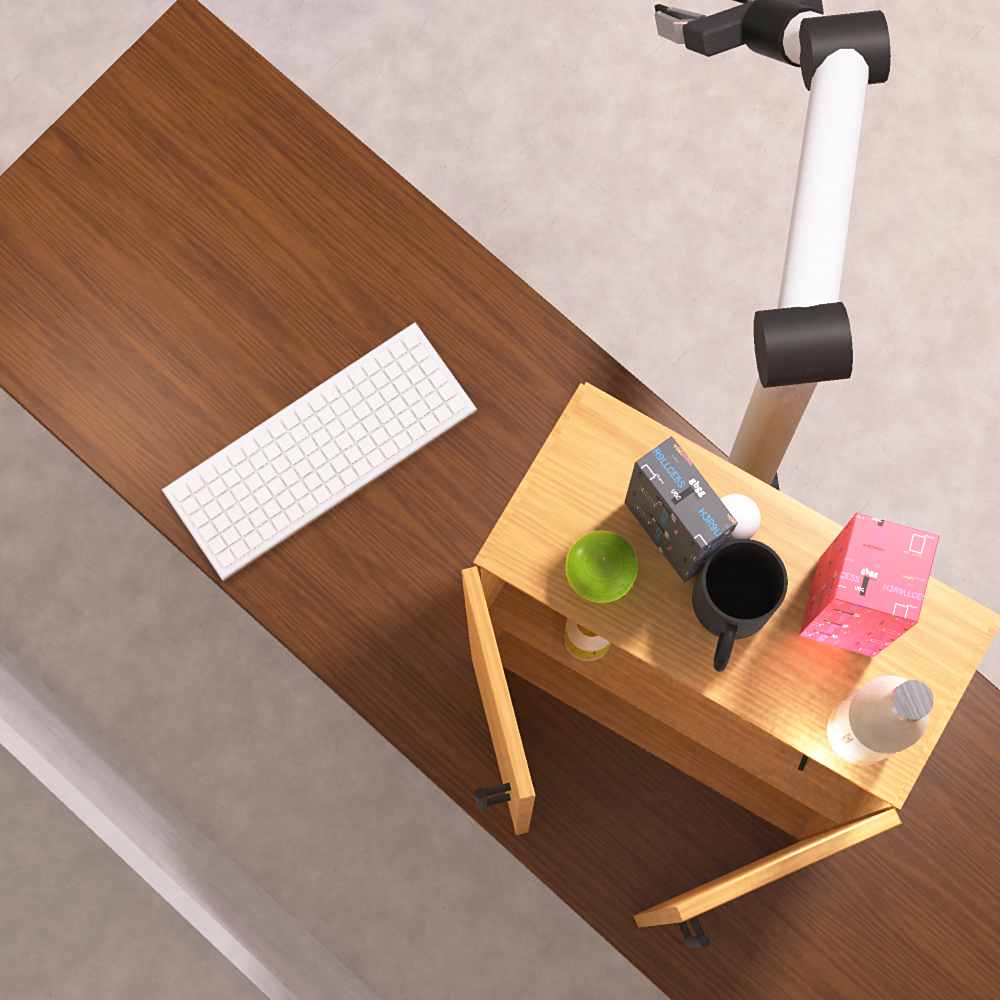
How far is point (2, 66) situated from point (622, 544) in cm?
210.0

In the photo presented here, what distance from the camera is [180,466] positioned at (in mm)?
2438

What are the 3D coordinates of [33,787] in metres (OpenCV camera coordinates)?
(-0.727, 0.448, 3.227)

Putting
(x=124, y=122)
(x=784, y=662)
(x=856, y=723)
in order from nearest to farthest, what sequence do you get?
(x=856, y=723) < (x=784, y=662) < (x=124, y=122)

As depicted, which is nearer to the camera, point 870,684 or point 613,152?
point 870,684

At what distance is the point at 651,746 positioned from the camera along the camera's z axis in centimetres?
236.1

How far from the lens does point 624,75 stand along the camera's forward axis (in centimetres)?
347.3

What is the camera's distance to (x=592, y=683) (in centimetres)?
237.6

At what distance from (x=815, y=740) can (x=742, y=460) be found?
16.19 inches

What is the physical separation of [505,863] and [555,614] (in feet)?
3.91

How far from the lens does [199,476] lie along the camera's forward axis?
2421mm

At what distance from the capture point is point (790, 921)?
2.33 m

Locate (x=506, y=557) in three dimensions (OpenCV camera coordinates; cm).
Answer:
(0.6, 5.0, 181.3)

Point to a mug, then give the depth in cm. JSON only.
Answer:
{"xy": [738, 593], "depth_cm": 180.1}

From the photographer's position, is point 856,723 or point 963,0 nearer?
point 856,723

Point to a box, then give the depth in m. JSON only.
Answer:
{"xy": [869, 585], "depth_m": 1.607}

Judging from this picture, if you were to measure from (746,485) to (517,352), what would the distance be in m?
0.69

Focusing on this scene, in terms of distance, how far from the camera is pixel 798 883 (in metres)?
2.33

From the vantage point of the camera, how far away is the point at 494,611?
209.8 centimetres
